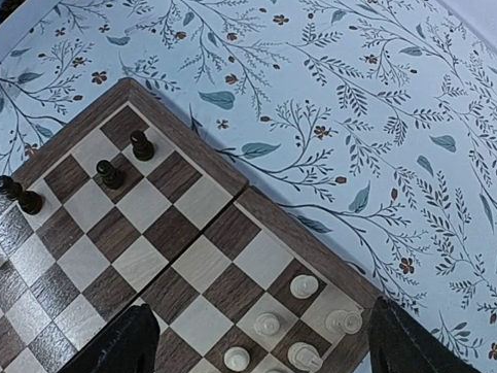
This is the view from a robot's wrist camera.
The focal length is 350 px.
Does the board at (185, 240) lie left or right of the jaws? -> left
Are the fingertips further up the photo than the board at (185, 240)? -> no
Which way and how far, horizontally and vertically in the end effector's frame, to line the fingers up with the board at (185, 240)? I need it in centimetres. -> 4.9 to the left and 7.0 down
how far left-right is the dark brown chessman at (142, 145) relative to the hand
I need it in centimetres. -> 8.2 to the left
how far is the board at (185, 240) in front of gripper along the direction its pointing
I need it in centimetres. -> 11.7
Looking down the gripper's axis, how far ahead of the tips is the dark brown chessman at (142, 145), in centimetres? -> 15.6
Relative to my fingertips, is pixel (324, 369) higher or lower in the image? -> lower
